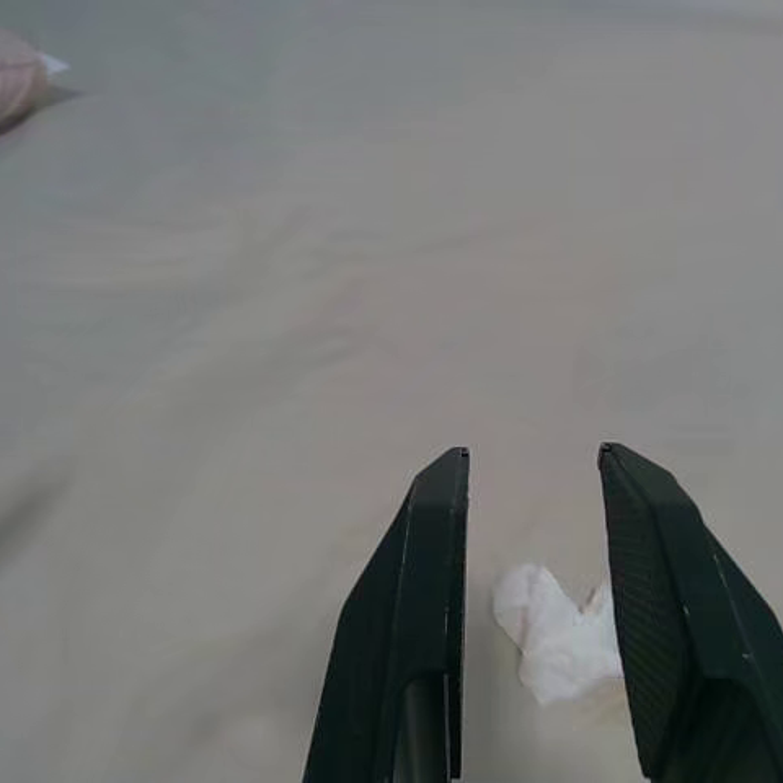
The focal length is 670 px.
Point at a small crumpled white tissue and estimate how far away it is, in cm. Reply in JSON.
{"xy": [558, 633], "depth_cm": 27.3}
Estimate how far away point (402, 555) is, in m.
0.08
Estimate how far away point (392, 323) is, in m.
0.42
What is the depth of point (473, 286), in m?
0.44
